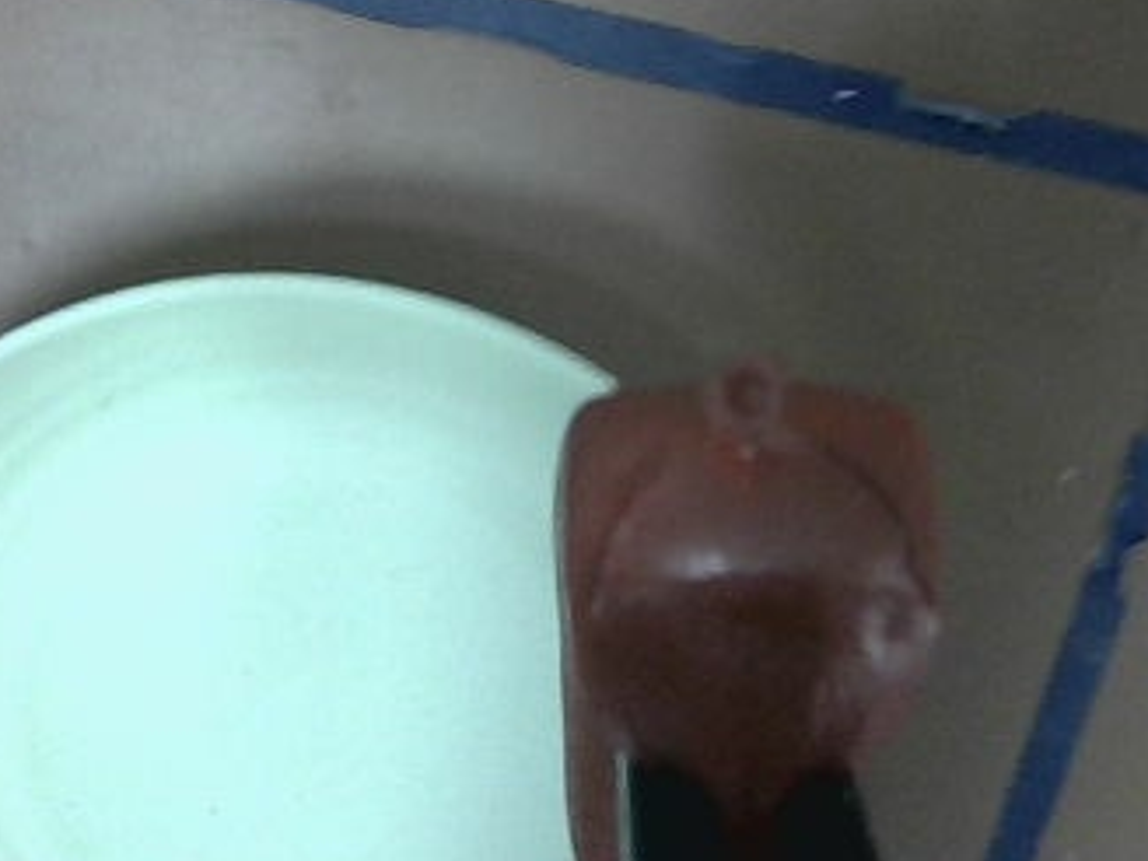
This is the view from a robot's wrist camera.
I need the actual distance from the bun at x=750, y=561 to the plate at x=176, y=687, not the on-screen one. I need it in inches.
8.1
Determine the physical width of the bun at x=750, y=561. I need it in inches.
1.3
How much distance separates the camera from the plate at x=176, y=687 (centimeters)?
31.2
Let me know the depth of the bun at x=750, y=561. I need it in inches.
5.5
